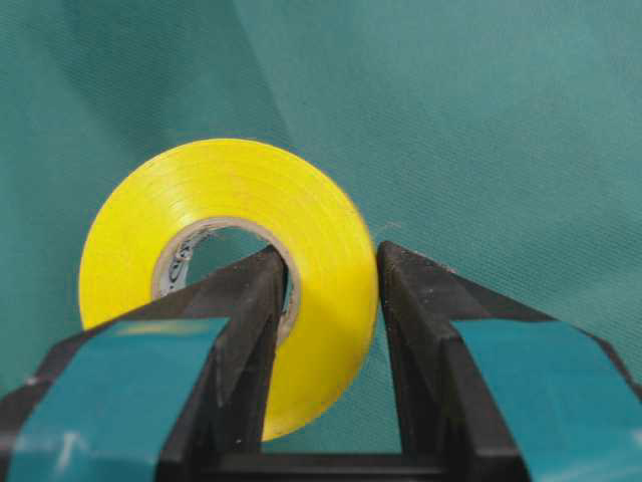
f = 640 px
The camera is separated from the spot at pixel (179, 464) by 6.6 cm.
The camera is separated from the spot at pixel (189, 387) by 7.6 cm.
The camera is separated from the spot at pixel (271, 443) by 24.2 cm.
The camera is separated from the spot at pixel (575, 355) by 8.1 cm.
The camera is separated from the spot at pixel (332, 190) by 13.6 cm.
